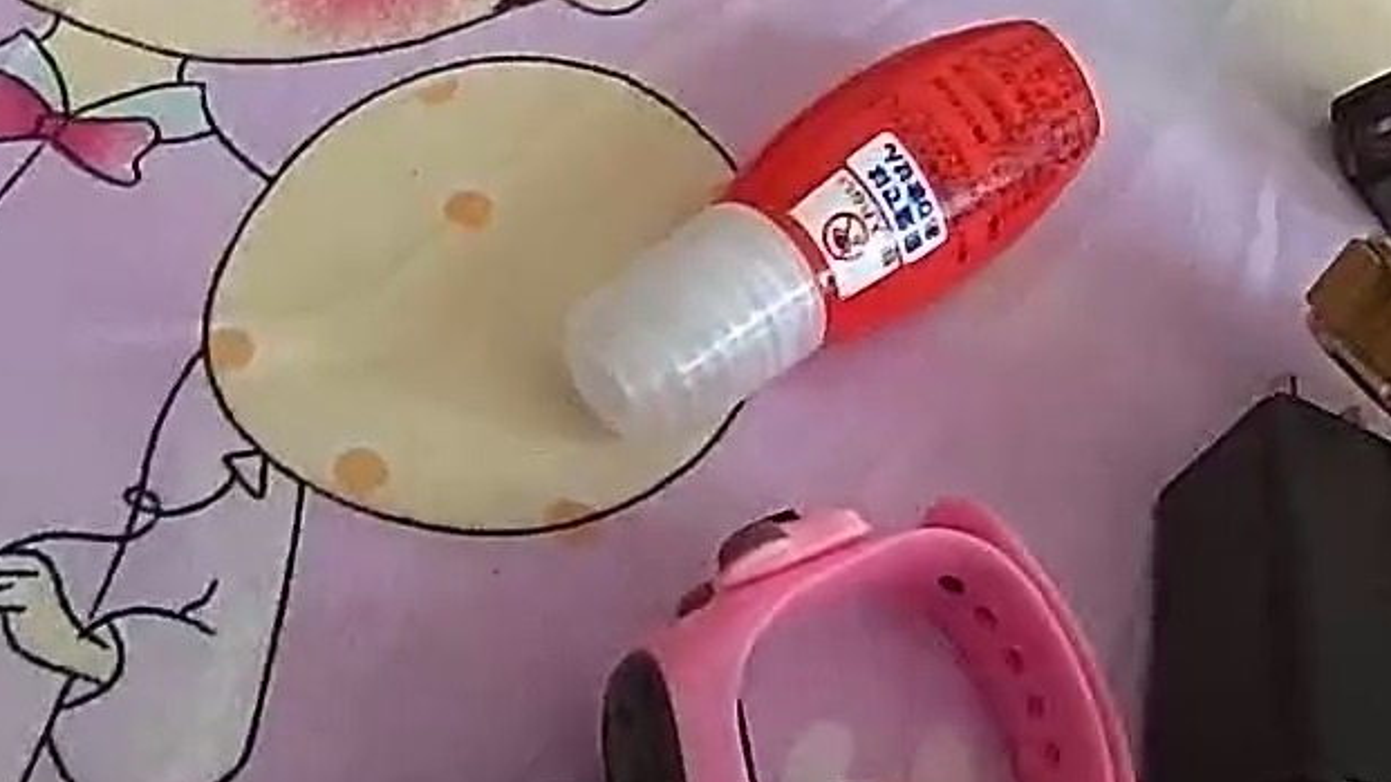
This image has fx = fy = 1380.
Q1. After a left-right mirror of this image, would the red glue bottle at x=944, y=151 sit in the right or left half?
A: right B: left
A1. B

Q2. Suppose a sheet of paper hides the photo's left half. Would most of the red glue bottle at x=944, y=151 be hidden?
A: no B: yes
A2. A

